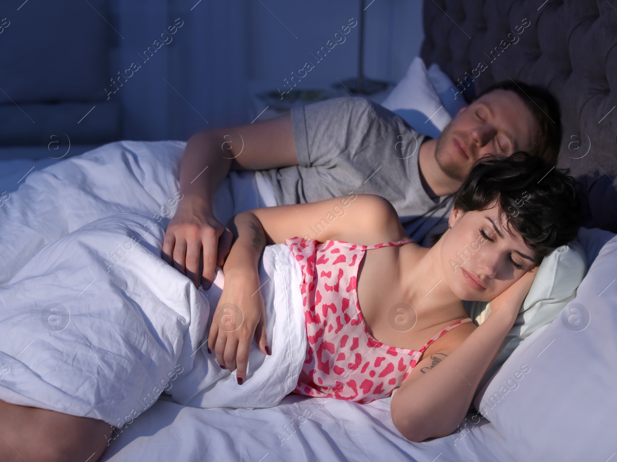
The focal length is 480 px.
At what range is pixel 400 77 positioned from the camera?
2.78 meters

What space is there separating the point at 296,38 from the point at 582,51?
174cm

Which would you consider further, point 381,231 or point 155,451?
point 381,231

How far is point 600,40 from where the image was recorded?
1.04 metres

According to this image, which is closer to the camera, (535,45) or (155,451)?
(155,451)

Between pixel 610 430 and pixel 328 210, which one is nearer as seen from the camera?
pixel 610 430

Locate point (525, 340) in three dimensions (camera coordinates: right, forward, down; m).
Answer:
(0.41, 0.91, 0.21)

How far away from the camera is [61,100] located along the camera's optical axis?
2.09 m

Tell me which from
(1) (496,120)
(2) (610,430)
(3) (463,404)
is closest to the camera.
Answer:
(2) (610,430)

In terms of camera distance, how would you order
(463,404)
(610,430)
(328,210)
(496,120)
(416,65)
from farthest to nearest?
(416,65), (496,120), (328,210), (463,404), (610,430)

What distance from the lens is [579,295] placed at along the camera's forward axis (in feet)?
2.83

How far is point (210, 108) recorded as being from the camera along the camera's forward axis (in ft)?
8.05

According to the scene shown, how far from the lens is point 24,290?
0.85m

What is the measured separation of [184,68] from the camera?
2.37 m

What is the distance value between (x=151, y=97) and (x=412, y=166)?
1529mm

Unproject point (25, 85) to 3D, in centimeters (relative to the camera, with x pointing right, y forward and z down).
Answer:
(-116, 199, -60)

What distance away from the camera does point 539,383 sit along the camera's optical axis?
2.62ft

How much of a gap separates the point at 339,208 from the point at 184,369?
17.5 inches

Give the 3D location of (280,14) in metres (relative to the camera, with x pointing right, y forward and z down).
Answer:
(-0.15, 2.51, -1.13)

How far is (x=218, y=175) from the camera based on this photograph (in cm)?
126

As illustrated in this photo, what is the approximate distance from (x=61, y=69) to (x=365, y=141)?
4.72 ft

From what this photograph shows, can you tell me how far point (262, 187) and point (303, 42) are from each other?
1.55 m

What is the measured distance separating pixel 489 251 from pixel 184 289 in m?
0.57
